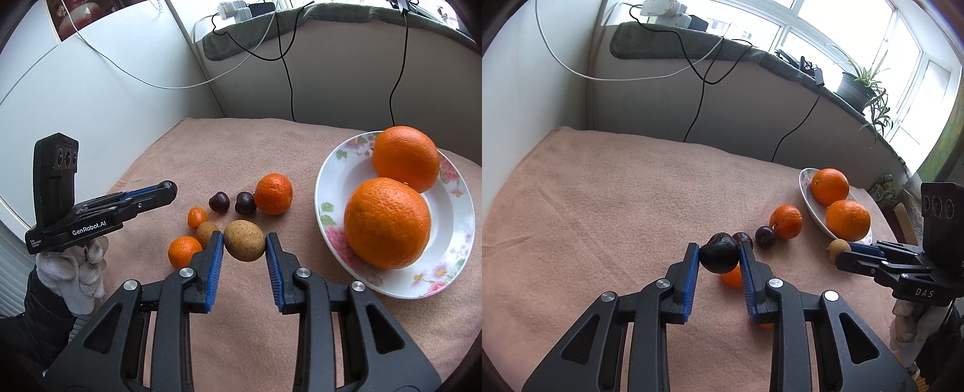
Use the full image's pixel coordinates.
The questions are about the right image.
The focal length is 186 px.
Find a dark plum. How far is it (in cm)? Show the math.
Position in the image: (718, 252)
Edges: (705, 269), (735, 240)
Span in the image = √((735 - 705)² + (269 - 240)²) = 42 px
Actual span ≈ 2.7 cm
Depth = focal length · actual span / span in the image = 186 · 2.7 / 42 = 12.0 cm
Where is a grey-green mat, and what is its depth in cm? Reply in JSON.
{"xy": [693, 42], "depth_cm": 26.4}
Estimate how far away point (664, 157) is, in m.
0.25
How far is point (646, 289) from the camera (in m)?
0.07
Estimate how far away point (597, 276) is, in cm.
11.8
